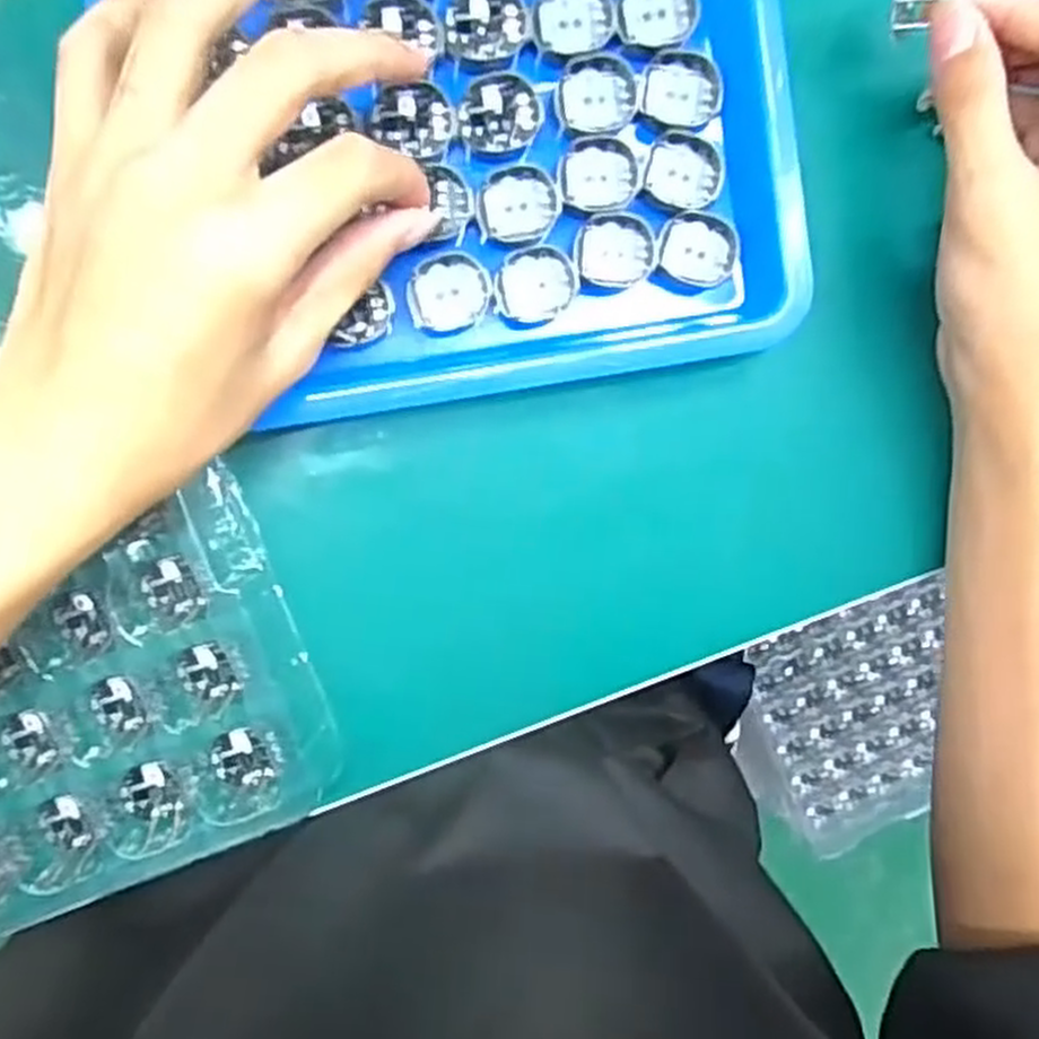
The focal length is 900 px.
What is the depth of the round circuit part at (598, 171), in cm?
31.3
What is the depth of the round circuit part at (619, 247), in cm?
31.8
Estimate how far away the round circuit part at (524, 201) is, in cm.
31.0
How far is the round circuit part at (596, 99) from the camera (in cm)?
30.9
